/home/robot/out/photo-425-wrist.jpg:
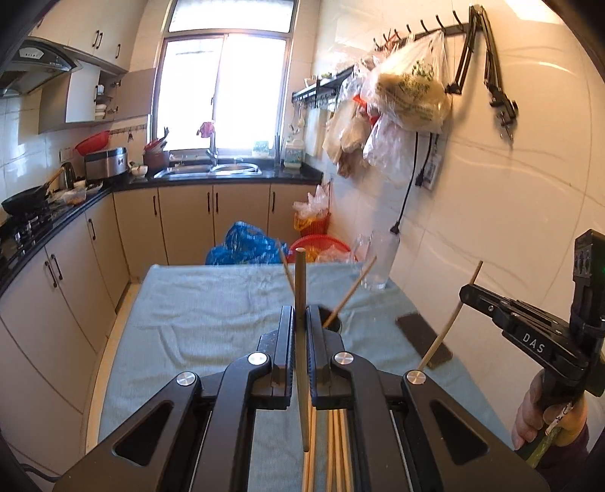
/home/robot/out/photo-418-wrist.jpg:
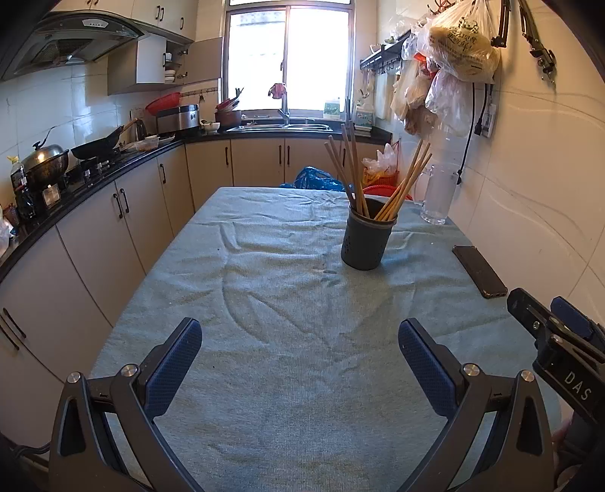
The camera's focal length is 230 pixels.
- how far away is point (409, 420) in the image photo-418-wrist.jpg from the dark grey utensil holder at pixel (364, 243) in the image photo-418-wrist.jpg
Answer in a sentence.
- It comes to 266 mm.
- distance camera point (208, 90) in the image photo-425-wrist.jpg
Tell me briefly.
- 1510 mm from the camera.
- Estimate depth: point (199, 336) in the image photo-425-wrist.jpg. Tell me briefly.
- About 405 mm.
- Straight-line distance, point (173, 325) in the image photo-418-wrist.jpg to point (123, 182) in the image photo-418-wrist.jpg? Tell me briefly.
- Close to 992 mm.
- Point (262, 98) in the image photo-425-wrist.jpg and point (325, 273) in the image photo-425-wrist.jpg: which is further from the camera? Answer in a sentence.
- Point (262, 98) in the image photo-425-wrist.jpg is more distant.
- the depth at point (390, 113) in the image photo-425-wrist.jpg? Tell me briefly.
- Close to 560 mm.
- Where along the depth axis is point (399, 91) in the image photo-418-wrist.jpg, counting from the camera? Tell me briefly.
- 984 mm or so.
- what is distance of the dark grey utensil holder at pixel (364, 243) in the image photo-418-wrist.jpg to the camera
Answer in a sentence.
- The depth is 360 mm.
